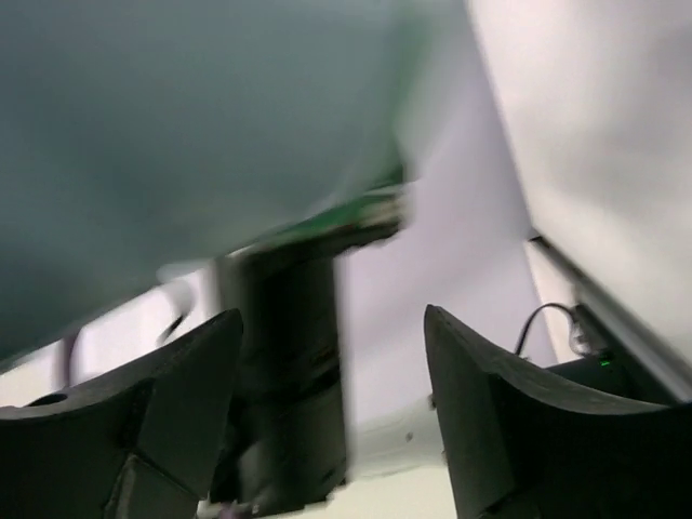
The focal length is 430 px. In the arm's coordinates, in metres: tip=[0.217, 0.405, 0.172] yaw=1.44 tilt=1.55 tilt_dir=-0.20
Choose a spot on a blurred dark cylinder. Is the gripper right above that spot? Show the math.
Blurred dark cylinder: pixel (287, 368)
Going straight down, the gripper lands: right of the picture
Gap right in the picture ~ 0.020 m, ignoring height (the point only appears left of the landing spot because of the viewpoint)
Gap up in the picture ~ 0.003 m
Picture right, in the arm's axes = (cos(yaw), sin(yaw)) = (cos(1.44), sin(1.44)) = (0.130, 0.991)
Picture up, in the arm's axes = (-sin(yaw), cos(yaw)) = (-0.991, 0.130)
Move = gap right * picture right + gap up * picture up = 0.020 * (0.130, 0.991) + 0.003 * (-0.991, 0.130) = (0.000, 0.020) m
New position = tip + move = (0.217, 0.405) + (0.000, 0.020) = (0.217, 0.425) m
Distance to move = sqrt(0.000**2 + 0.020**2) = 0.02000 m
Lined up (within 0.02 m)? 0.02000 >= 0.02, so no
